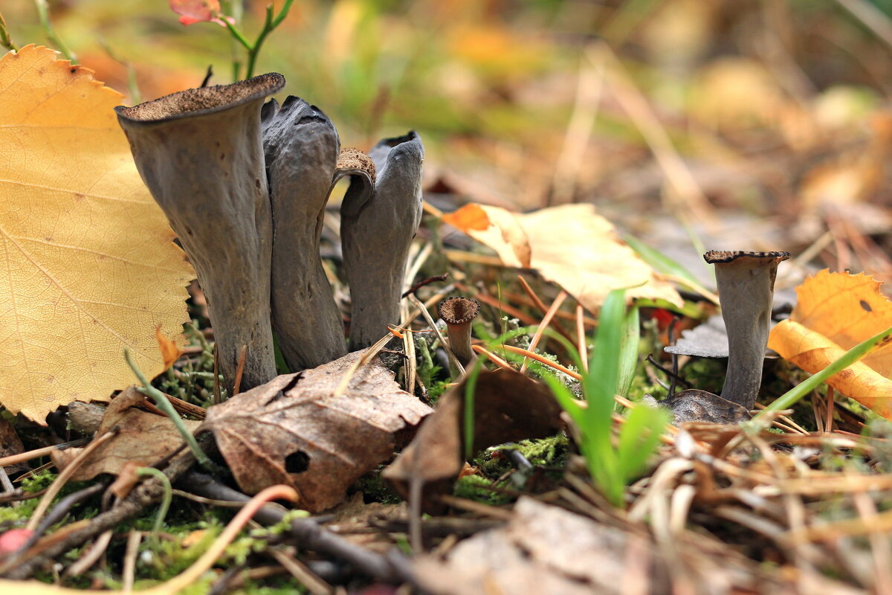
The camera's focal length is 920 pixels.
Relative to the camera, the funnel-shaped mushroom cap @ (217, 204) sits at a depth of 16.3 cm.
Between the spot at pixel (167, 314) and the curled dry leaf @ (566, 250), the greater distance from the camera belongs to the curled dry leaf @ (566, 250).
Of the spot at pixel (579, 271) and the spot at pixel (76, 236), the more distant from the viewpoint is the spot at pixel (579, 271).
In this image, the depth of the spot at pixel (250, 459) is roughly 15.9 cm.
